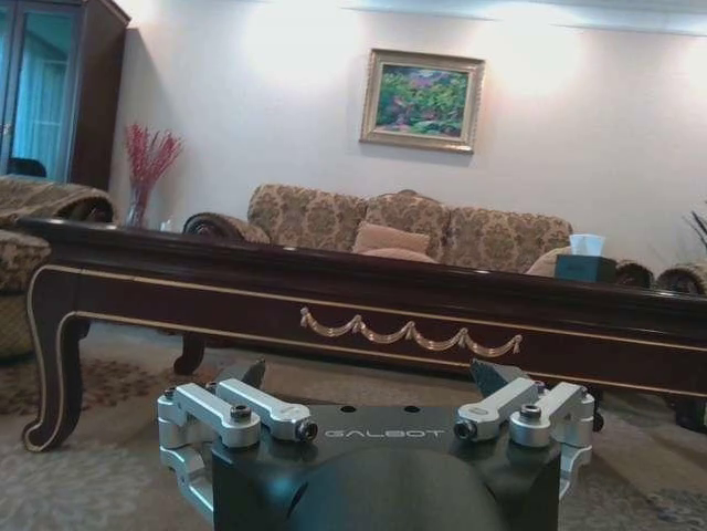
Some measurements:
Say the depth of the surface at (124, 49). Round it. About 3.1 meters
Tell me which of the surface at (682, 25) and the surface at (97, 232) is more distant from the lens. The surface at (682, 25)
Give me the depth of the surface at (140, 148). Round it. About 3.0 meters
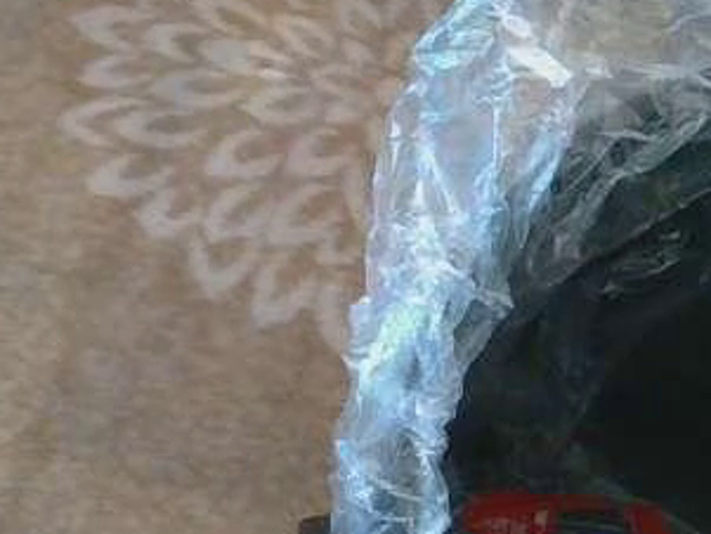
Say the depth of the surface at (20, 398). Round it. About 0.5 meters
Tell me which of the surface at (128, 237) and the surface at (223, 483) is more distant from the lens. The surface at (128, 237)
Give me the depth of the surface at (261, 216). Round it. About 0.6 meters
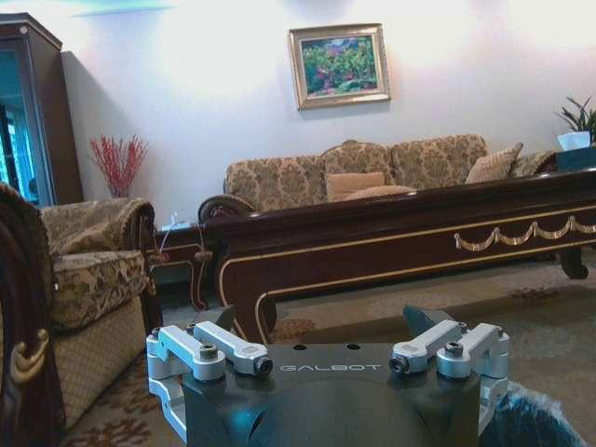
Say the depth of the surface at (211, 209). Round it. About 2.1 meters
Tell me which of the surface at (169, 262) and the surface at (375, 208) is more distant from the lens. The surface at (169, 262)
Give me the depth of the surface at (231, 22). Round it. About 3.0 meters
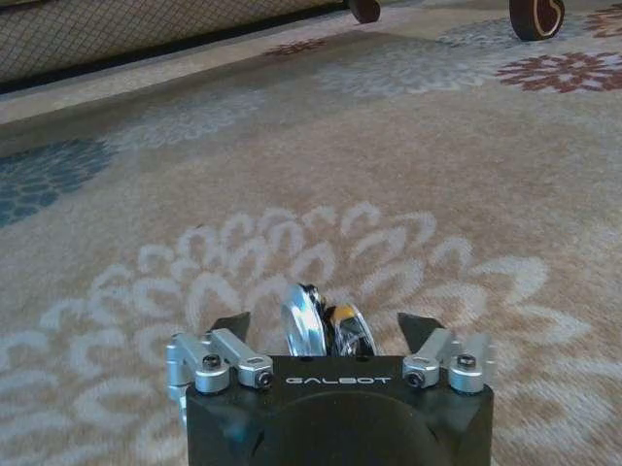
Say the depth of the surface at (298, 132). Round it. About 0.6 meters
Tell me which of the surface at (566, 52) and the surface at (619, 174) is more distant from the lens. The surface at (566, 52)
Give me the depth of the surface at (38, 314). Round it. About 0.3 meters
